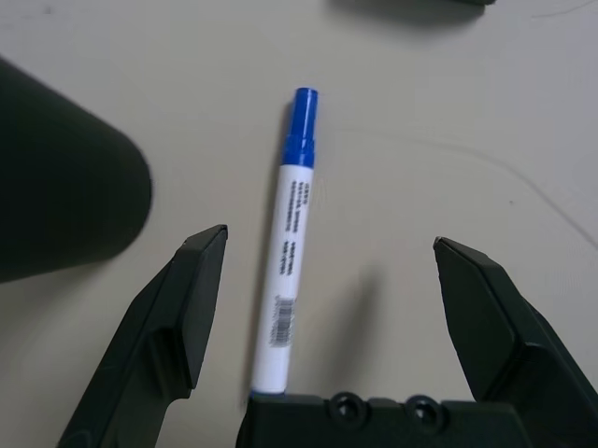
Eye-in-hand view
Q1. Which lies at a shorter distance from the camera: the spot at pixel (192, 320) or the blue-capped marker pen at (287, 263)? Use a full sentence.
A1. Comparing the spot at pixel (192, 320) with the blue-capped marker pen at (287, 263), the nearer to the camera is the spot at pixel (192, 320).

